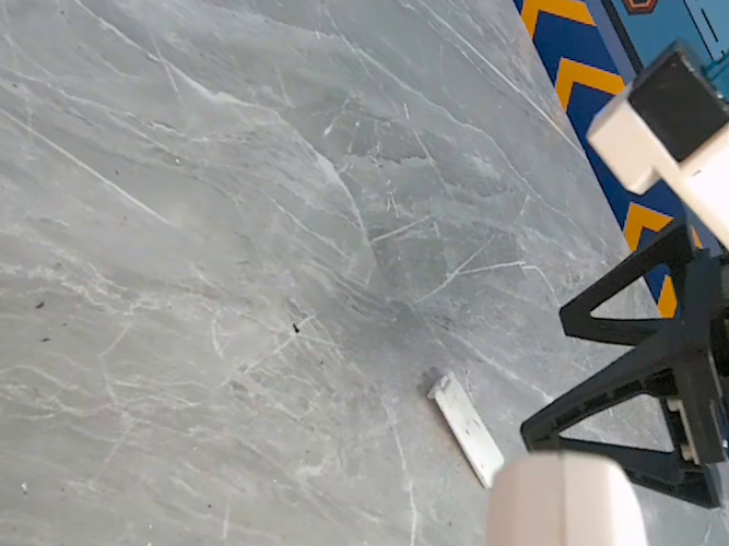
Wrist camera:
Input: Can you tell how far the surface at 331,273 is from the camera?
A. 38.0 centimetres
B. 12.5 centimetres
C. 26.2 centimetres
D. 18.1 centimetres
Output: A
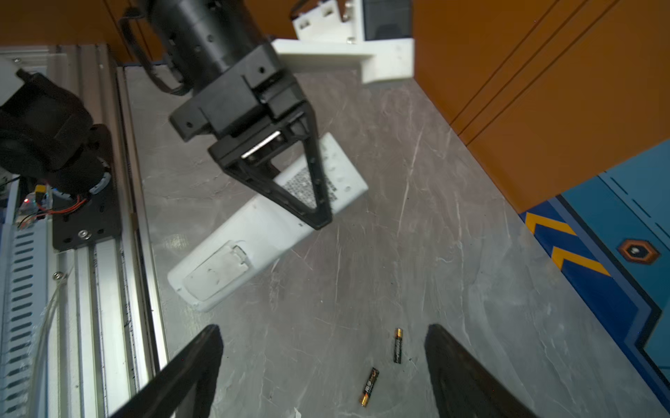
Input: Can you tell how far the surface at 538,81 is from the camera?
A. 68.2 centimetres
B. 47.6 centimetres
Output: B
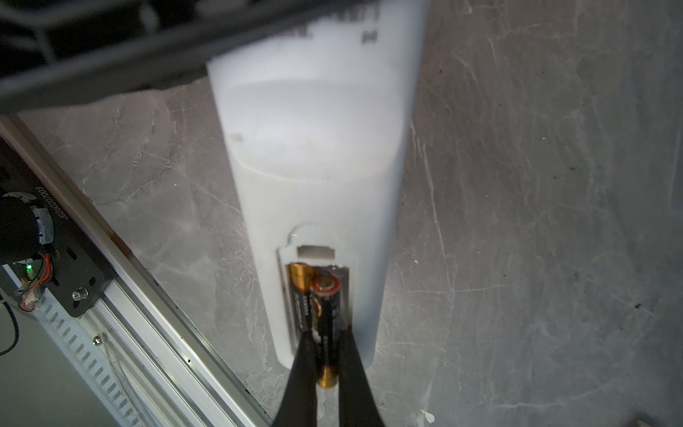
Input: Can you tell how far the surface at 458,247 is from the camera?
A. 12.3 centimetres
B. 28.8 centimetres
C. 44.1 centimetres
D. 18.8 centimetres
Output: D
